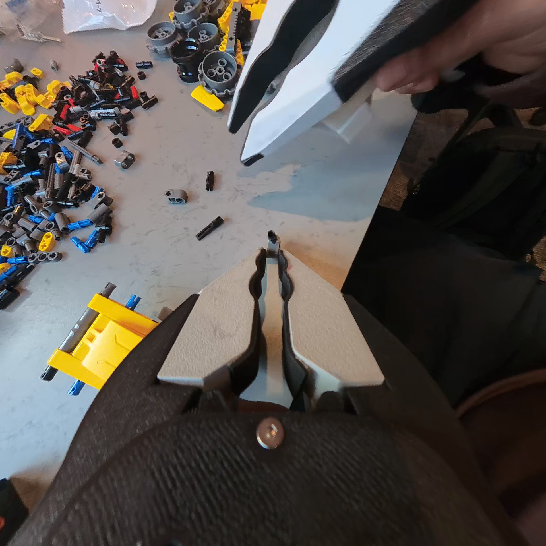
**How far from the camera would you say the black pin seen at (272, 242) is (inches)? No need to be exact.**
6 in

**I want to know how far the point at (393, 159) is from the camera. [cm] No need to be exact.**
18 cm

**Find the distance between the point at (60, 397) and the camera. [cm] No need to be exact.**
14 cm

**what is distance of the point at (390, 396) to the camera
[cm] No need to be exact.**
6 cm

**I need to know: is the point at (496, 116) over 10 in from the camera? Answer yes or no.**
yes

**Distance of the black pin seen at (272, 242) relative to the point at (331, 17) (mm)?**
105 mm

